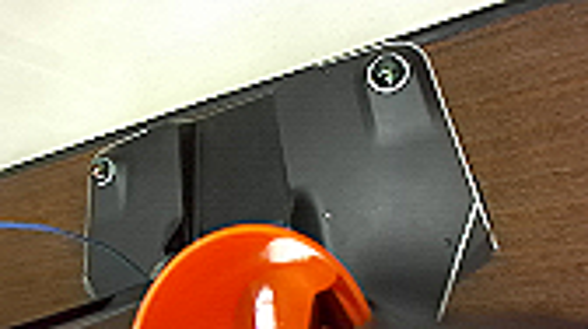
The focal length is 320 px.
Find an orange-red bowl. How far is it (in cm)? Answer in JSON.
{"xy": [257, 285], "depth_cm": 14.4}
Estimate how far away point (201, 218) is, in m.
0.544
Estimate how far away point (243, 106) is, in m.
0.583
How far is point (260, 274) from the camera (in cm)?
14.1
